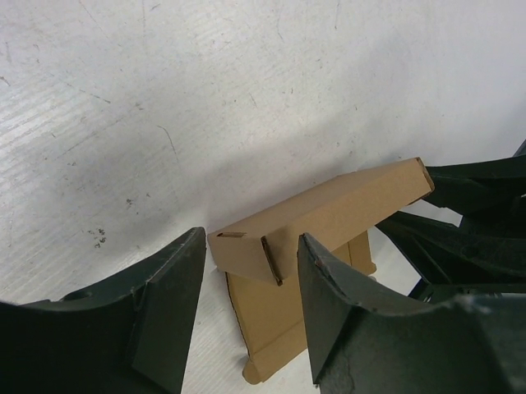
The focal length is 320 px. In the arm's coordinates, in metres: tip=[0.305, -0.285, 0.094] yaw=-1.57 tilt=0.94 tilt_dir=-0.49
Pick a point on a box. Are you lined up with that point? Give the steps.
Box: pixel (255, 249)
Spot straight below the gripper: (190, 216)
Offset right in the picture ≈ 0.008 m
Offset up in the picture ≈ -0.009 m
Picture right, in the arm's axes = (cos(yaw), sin(yaw)) = (cos(-1.57), sin(-1.57)) = (0.001, -1.000)
Picture up, in the arm's axes = (-sin(yaw), cos(yaw)) = (1.000, 0.001)
Move = offset right · picture right + offset up · picture up = 0.008 · (0.001, -1.000) + (-0.009) · (1.000, 0.001) = (-0.009, -0.008) m
New position = tip + move = (0.305, -0.285) + (-0.009, -0.008) = (0.296, -0.293) m
Length of the move = √((-0.009)² + (-0.008)²) = 0.012 m
Lined up (within 0.02 m)? 0.012 < 0.02, so yes
